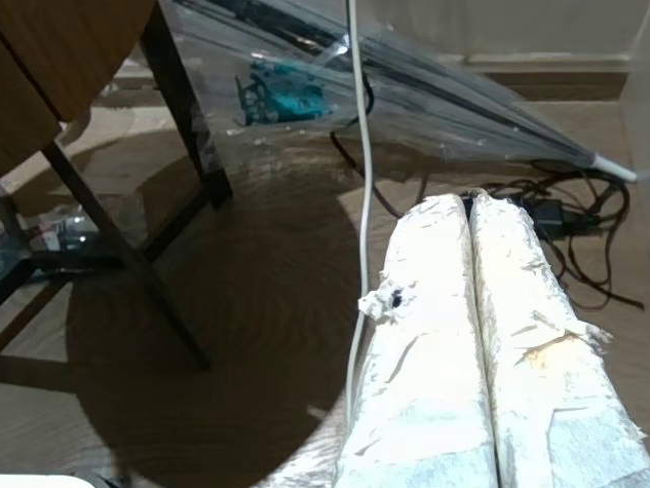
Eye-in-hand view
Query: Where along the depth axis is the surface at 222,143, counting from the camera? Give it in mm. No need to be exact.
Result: 810
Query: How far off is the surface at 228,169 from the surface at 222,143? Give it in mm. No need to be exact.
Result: 190
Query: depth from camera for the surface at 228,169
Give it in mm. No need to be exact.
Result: 999
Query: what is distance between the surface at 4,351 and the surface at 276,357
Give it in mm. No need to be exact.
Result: 342
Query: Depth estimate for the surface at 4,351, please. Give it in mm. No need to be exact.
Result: 880
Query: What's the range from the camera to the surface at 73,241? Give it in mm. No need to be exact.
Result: 872
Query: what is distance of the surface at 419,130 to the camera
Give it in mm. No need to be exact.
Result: 810
